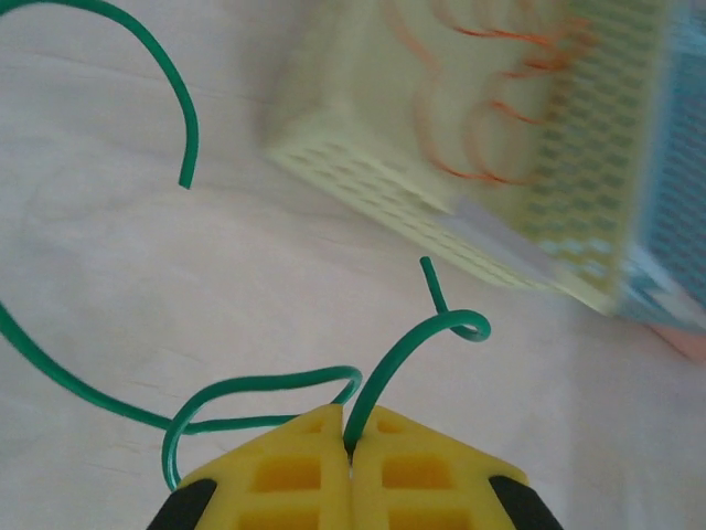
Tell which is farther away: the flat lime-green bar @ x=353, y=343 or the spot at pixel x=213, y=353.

No flat lime-green bar in this image

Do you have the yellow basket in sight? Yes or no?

Yes

